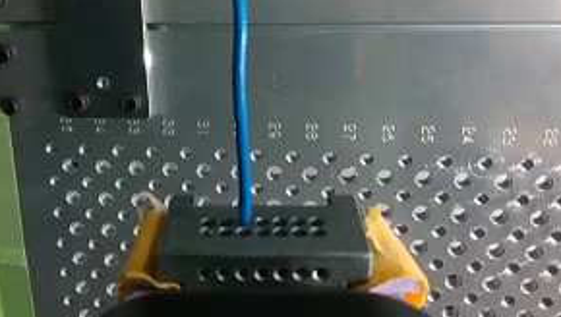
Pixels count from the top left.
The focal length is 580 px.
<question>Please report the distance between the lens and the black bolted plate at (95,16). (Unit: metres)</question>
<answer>approximately 0.301 meters</answer>
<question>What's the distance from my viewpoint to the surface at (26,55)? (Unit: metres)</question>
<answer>approximately 0.315 meters</answer>
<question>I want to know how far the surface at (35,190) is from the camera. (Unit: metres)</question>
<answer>approximately 0.341 meters</answer>
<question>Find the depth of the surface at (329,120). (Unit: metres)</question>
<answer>approximately 0.311 meters</answer>
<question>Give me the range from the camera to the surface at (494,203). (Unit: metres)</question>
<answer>approximately 0.317 meters</answer>
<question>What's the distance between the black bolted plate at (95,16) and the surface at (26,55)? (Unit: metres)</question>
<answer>approximately 0.049 meters</answer>
